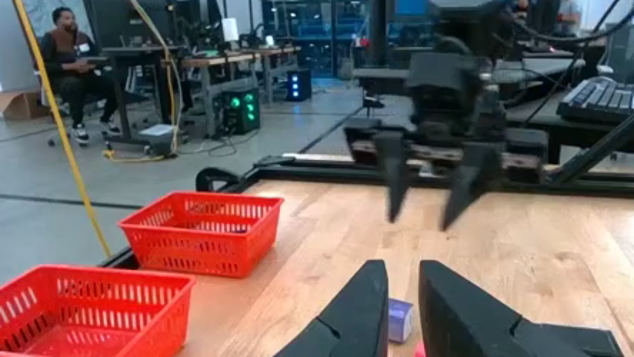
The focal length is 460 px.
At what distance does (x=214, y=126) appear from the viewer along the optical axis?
4507 millimetres

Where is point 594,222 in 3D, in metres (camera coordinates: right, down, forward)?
(0.371, 0.058, 0.583)

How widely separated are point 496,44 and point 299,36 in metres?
4.92

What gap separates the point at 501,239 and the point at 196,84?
4338 mm

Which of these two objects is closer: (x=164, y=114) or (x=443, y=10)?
(x=443, y=10)

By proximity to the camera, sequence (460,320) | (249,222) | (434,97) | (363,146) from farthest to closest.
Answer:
(249,222)
(363,146)
(434,97)
(460,320)

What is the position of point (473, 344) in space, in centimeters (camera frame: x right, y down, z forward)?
(2.3, 2.5, 6.7)

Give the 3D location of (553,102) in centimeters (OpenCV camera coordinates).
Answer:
(53.8, -17.4, 101.2)

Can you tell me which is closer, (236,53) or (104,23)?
(104,23)

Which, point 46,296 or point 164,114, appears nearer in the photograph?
point 46,296

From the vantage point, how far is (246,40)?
4.90 m

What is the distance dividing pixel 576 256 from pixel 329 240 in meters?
0.29

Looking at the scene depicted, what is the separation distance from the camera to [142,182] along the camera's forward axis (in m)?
3.40

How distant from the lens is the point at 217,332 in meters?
0.41

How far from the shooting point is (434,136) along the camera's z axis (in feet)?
1.33

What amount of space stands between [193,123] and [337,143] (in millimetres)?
1684

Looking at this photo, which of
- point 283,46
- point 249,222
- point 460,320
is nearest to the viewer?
point 460,320

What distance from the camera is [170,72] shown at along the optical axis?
13.148ft

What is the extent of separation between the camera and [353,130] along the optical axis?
0.44 m

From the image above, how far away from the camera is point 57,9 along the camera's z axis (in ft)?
14.03

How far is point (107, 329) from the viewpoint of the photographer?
0.41m

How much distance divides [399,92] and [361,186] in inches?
20.11

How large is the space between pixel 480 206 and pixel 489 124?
11.60 inches
